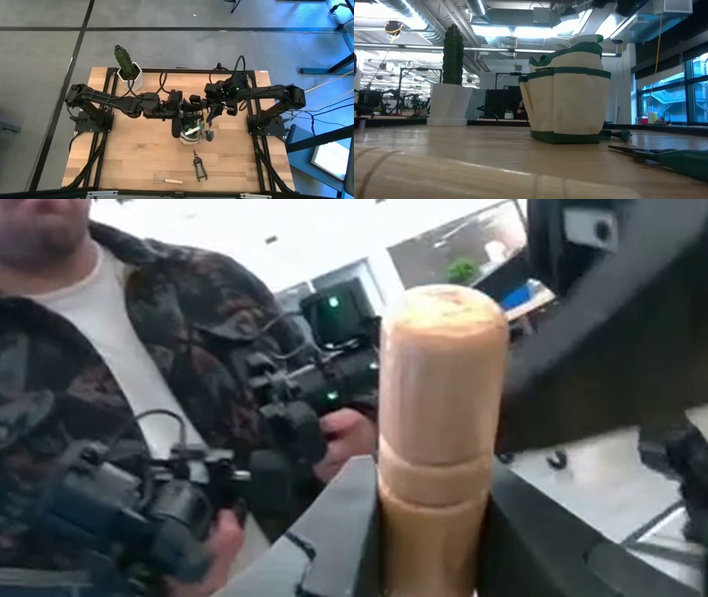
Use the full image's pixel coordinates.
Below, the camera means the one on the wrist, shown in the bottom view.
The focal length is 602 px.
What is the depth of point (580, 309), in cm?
9.7
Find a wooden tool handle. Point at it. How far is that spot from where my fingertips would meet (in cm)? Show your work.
Where the fingertips would meet: pixel (430, 486), depth ≈ 10.9 cm
Wooden tool handle: pixel (435, 464), depth ≈ 8.2 cm
Ahead = object depth - fingertip depth = 8.2 - 10.9 = -2.7 cm
Right of the fingertips ≈ -0.2 cm
Down from the fingertips ≈ -0.8 cm
Distance = √(ahead² + right² + down²) = √((-2.7)² + (-0.2)² + (-0.8)²) = 2.8 cm
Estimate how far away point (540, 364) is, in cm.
9.2
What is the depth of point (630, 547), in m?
2.497
